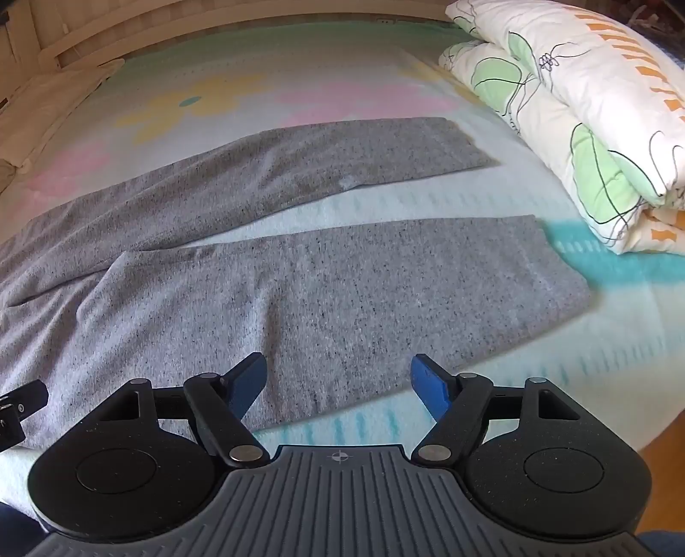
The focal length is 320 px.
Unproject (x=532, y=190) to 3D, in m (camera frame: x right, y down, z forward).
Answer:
(0.248, -0.134, 0.343)

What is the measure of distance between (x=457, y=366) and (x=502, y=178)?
0.264 m

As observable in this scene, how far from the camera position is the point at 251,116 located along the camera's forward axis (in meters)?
0.451

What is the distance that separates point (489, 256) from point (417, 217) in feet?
0.271

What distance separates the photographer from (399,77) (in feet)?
1.775

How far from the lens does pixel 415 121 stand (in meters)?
0.425

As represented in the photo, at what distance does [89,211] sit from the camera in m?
0.354

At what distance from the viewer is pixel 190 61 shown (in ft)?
2.308

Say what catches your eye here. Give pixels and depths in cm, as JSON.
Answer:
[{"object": "folded white quilt", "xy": [579, 119], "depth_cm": 26.6}]

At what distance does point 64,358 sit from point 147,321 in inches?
4.36

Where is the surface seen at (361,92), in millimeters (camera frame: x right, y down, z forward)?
(43, -356, 491)

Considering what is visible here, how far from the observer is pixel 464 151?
37.9 cm

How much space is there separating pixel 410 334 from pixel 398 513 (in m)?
0.205

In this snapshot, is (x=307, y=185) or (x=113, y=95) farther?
(x=113, y=95)

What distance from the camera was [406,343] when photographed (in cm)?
24.1

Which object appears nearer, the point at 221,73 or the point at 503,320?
the point at 503,320

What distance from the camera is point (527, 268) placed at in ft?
0.893
